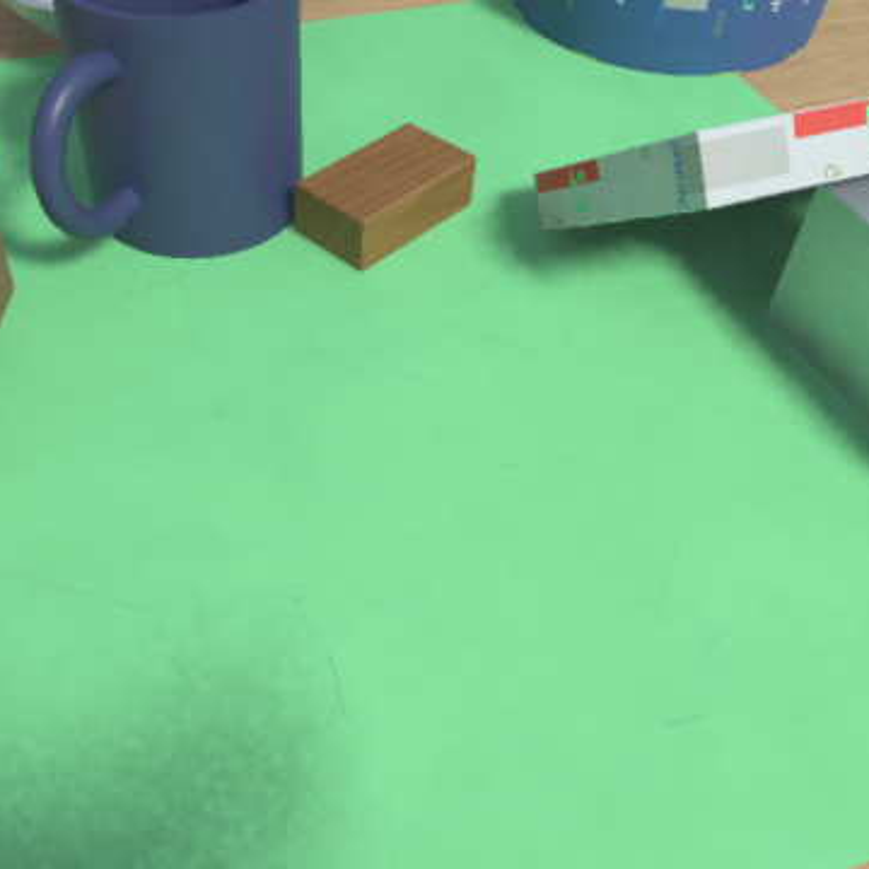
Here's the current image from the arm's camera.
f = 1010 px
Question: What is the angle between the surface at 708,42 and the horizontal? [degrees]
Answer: 86

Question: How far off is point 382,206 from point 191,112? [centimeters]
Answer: 7

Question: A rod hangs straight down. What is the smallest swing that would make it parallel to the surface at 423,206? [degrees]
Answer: 0

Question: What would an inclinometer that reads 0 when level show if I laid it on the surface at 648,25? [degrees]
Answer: 86

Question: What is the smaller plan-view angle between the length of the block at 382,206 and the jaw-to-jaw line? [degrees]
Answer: 45

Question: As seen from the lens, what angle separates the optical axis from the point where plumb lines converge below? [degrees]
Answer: 43

